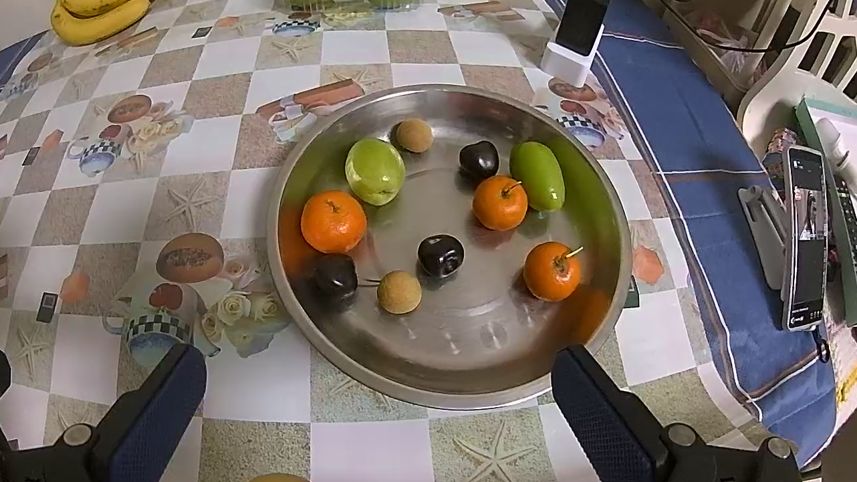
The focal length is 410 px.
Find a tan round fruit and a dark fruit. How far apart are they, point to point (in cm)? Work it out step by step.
Tan round fruit: at (398, 291), depth ≈ 23.6 cm
Dark fruit: at (438, 251), depth ≈ 24.7 cm
Difference across the image ≈ 3.4 cm
Depth difference = 24.7 - 23.6 = 1.1 cm
Total distance = √(difference across the image² + depth difference²) = √(3.4² + 1.1²) = 3.6 cm
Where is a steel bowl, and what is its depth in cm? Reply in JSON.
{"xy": [479, 342], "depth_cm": 23.9}
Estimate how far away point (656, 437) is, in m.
0.060
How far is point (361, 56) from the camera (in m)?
0.378
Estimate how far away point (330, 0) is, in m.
0.417
